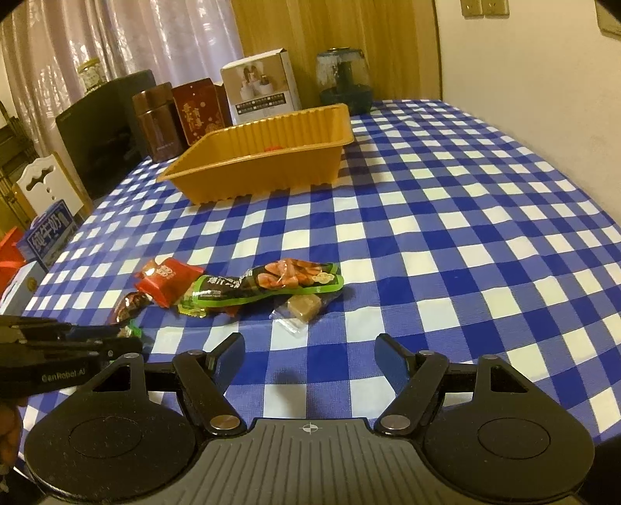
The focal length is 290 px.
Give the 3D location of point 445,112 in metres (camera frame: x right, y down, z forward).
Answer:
(0.316, -0.365, 0.558)

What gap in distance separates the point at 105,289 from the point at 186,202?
0.190 meters

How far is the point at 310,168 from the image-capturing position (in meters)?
0.349

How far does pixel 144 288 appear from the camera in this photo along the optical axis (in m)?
0.242

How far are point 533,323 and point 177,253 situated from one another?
0.367 m

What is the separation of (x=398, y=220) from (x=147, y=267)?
0.271 meters

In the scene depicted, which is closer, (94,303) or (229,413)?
(229,413)

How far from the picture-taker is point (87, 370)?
135 mm

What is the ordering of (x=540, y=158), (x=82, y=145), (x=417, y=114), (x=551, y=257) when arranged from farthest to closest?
(x=82, y=145) → (x=417, y=114) → (x=540, y=158) → (x=551, y=257)

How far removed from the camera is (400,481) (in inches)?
1.55

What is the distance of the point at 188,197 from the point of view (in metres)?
0.397

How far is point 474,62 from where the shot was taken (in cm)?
44.6

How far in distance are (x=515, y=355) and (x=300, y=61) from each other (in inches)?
29.23

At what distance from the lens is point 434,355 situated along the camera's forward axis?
88 mm

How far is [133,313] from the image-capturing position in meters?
0.254

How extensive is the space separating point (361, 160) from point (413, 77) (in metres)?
0.456

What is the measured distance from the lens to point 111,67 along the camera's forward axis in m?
1.050

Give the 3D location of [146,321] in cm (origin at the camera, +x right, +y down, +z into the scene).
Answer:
(-15.8, 5.1, 24.5)

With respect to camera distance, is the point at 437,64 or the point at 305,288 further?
the point at 437,64

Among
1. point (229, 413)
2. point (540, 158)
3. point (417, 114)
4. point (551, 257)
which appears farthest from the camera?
point (417, 114)

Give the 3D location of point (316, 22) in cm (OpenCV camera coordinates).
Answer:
(1.2, -60.2, 52.1)

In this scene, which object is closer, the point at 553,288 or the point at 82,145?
the point at 553,288

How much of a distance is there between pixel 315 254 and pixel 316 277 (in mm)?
59
